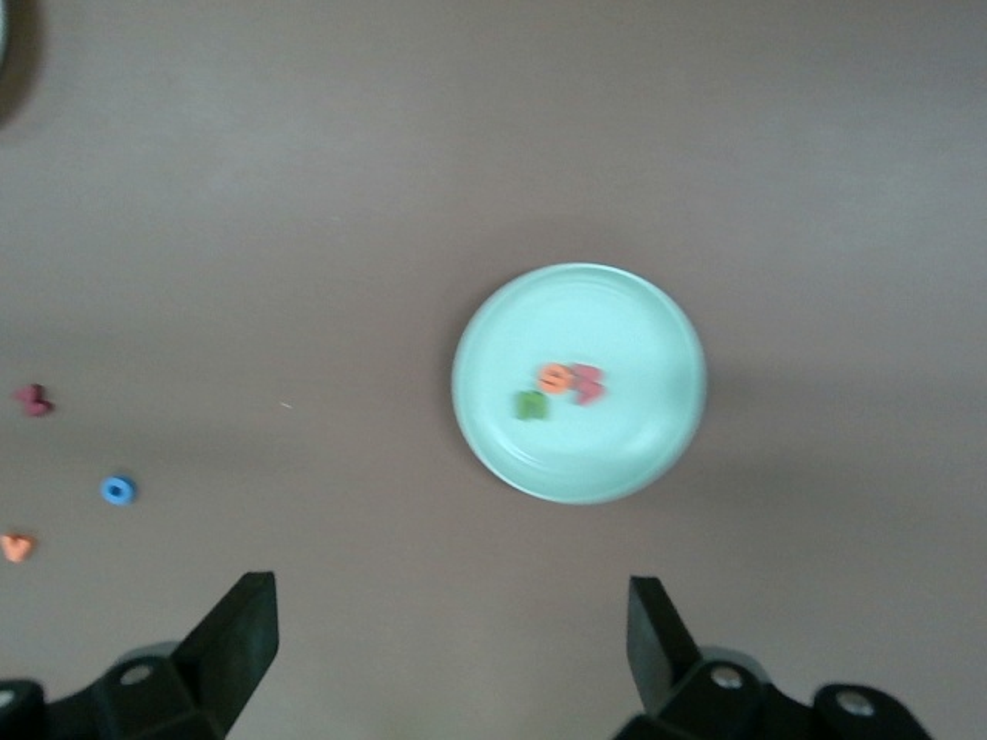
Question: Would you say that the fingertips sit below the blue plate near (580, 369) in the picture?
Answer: Yes

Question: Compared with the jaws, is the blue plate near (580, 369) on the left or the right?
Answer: Right

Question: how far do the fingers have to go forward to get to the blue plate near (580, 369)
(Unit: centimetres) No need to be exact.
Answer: 34 centimetres

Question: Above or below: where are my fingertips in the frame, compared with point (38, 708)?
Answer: Above

